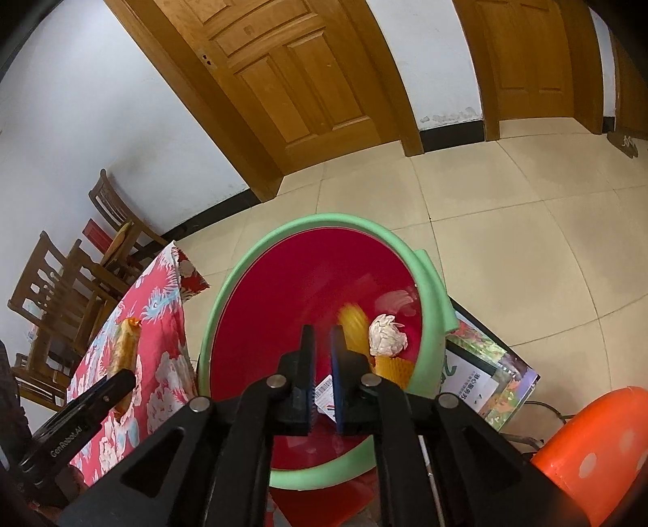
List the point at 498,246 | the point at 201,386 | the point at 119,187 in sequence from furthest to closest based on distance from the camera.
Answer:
the point at 119,187 → the point at 498,246 → the point at 201,386

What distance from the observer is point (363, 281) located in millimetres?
309

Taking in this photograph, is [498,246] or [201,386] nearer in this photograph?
[201,386]

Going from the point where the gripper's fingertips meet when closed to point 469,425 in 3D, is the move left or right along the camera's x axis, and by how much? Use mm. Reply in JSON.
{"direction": "right", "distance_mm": 42}

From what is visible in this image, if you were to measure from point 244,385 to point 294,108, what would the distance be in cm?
136.7

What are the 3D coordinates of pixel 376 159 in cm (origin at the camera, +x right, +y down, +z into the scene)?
(29.2, -58.1, 122.3)

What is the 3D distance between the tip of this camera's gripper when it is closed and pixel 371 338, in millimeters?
266

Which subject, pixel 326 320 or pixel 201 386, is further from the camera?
pixel 326 320

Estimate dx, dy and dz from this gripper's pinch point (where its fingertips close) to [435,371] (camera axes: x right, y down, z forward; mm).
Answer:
(67, 24, -1)

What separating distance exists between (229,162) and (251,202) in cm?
31.1

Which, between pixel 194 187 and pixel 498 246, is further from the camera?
pixel 194 187

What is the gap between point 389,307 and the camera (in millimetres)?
351

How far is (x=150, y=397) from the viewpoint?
0.192m

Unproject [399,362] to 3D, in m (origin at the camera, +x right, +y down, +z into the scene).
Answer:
(0.103, 0.124, 0.303)

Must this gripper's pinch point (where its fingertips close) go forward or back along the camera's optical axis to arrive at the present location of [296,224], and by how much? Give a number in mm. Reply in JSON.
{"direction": "forward", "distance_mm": 131}

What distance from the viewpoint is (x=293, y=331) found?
347 mm

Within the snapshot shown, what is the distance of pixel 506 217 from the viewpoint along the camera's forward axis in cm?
70.4

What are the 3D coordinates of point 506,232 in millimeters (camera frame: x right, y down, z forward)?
(637, -125, 677)

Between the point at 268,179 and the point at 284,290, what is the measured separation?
127.9 centimetres

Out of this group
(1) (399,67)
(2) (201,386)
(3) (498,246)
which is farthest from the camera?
(1) (399,67)

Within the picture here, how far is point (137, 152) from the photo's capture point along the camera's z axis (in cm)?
116.6

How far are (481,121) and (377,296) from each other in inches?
45.65

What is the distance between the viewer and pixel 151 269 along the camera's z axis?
1.222 ft

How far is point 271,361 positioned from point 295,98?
1316 mm

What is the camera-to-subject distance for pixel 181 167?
1.293 meters

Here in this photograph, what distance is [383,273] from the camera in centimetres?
26.9

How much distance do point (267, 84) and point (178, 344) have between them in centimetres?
135.1
